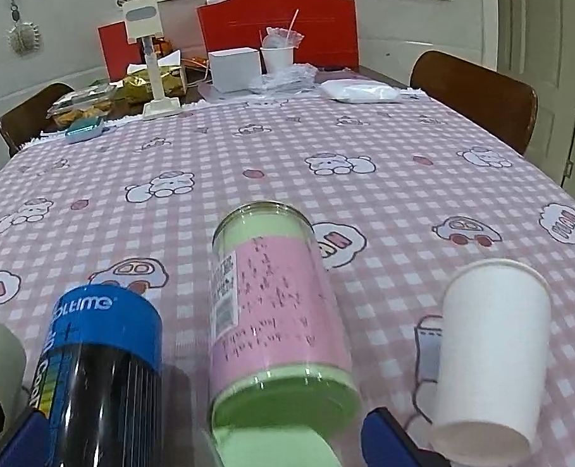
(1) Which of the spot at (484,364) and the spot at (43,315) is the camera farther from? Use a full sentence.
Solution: Comparing how far the spot at (484,364) and the spot at (43,315) are from the camera, the farther is the spot at (43,315).
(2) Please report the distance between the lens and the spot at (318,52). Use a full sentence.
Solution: The spot at (318,52) is at a depth of 98 centimetres.
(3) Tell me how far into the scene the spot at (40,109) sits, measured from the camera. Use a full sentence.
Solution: The distance between the lens and the spot at (40,109) is 77 centimetres.
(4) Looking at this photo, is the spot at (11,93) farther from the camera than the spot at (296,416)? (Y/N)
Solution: Y
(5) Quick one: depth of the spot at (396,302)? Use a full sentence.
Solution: The distance from the camera to the spot at (396,302) is 26 centimetres.
